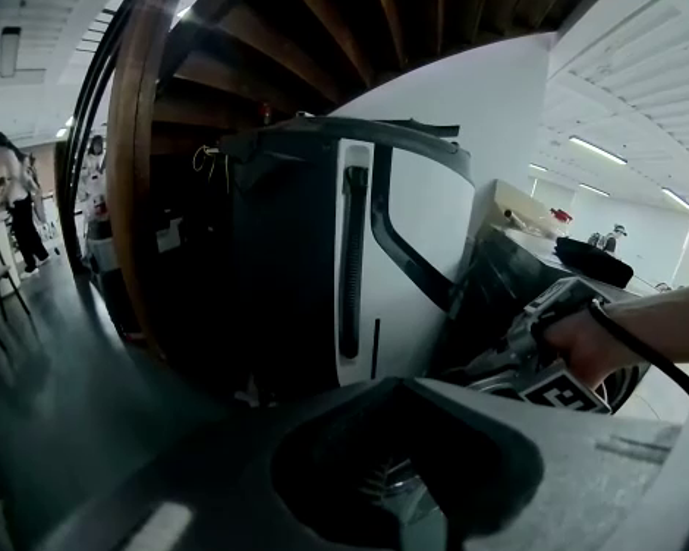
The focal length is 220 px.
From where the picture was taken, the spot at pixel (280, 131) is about 44 centimeters away.
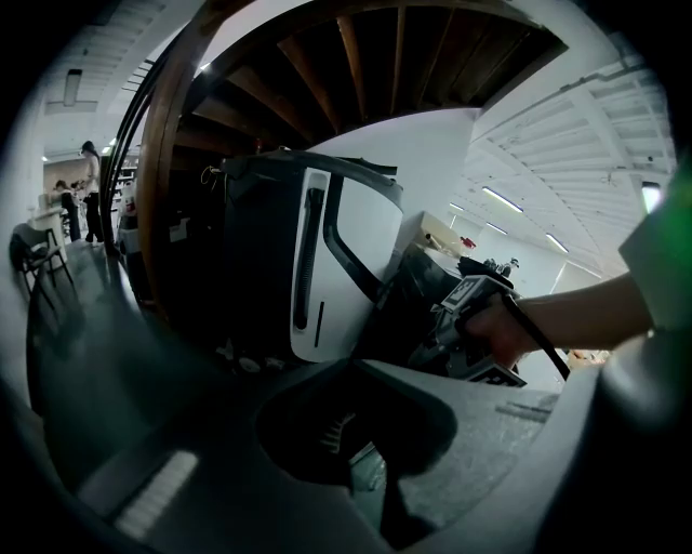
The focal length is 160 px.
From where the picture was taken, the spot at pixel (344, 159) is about 51 centimeters away.
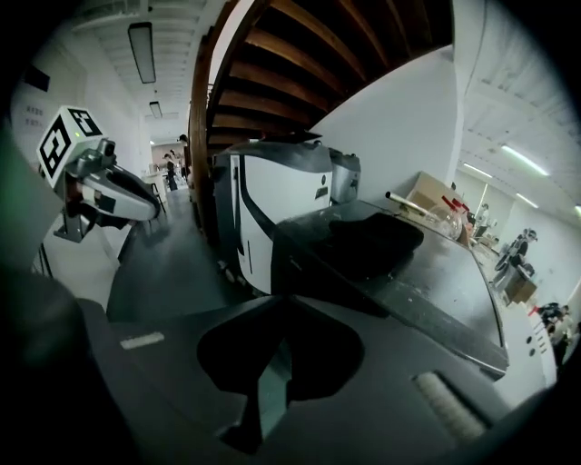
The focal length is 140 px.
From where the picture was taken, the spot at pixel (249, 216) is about 65 centimeters away.
